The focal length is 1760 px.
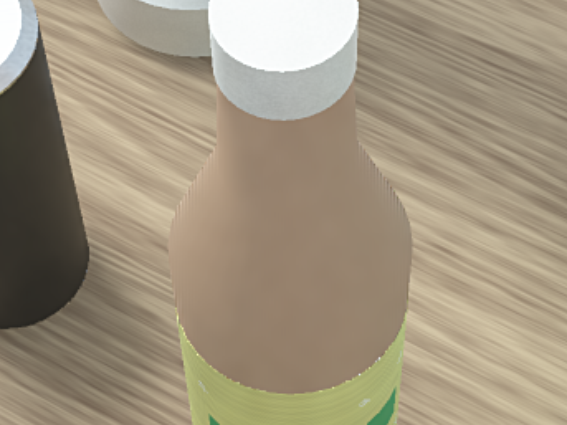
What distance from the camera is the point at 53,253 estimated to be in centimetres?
55.0

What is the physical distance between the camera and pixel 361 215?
0.405 m

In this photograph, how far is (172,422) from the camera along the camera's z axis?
0.562 m

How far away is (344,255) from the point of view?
0.406m
